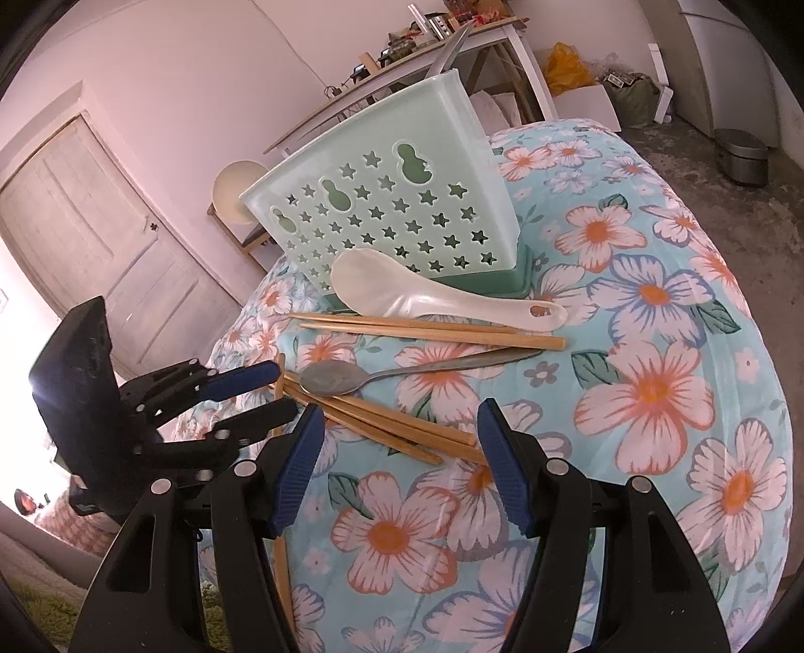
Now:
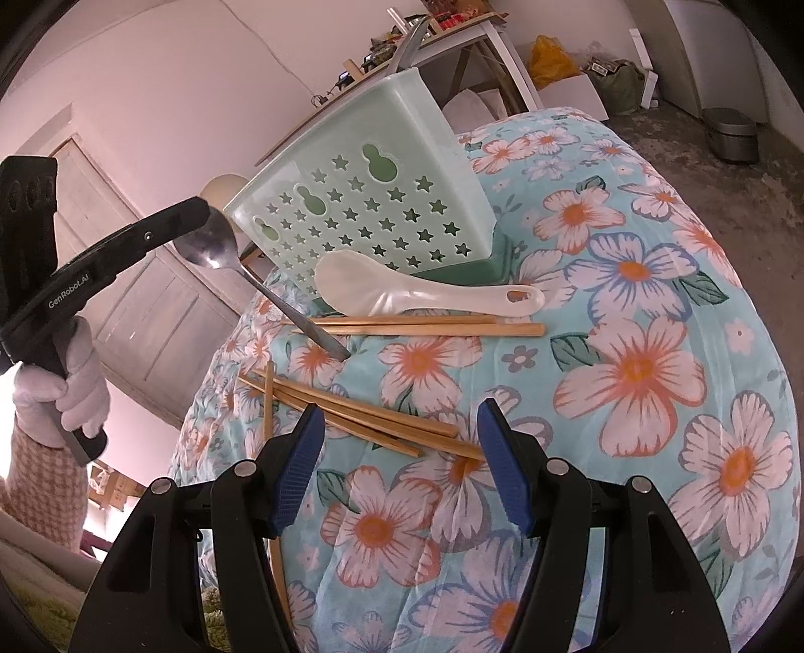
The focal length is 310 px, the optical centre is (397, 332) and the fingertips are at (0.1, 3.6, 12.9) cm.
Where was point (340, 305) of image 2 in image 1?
[354, 304]
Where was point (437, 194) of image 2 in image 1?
[469, 201]
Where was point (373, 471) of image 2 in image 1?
[388, 478]
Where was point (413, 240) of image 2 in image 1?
[439, 244]
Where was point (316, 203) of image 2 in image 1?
[341, 198]
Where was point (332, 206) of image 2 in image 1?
[358, 203]
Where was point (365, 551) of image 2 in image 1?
[379, 557]
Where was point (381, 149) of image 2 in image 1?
[417, 150]
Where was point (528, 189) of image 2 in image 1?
[549, 200]
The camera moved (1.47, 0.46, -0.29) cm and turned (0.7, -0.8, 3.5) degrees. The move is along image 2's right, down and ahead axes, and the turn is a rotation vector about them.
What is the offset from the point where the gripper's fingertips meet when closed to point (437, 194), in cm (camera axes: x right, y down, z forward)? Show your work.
Match in image 1: (469, 201)
Lens distortion: too large to triangulate
Estimated depth ≈ 15.5 cm
Right of the camera ≈ 2.1 cm
Down from the camera ≈ -7.5 cm
Offset = (right, down, depth) - fingertips = (2.1, -7.5, 15.5) - (0.1, 3.6, 12.9) = (2.0, -11.1, 2.6) cm
Is that point where the fingertips would close? no
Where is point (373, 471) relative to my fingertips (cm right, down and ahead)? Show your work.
Match in image 1: (388, 478)
Lens distortion: too large to triangulate
Estimated depth ≈ 14.9 cm
Right of the camera ≈ -1.3 cm
Down from the camera ≈ 7.2 cm
Offset = (right, down, depth) - fingertips = (-1.3, 7.2, 14.9) - (0.1, 3.6, 12.9) = (-1.4, 3.6, 2.0) cm
Is that point where the fingertips would close? no
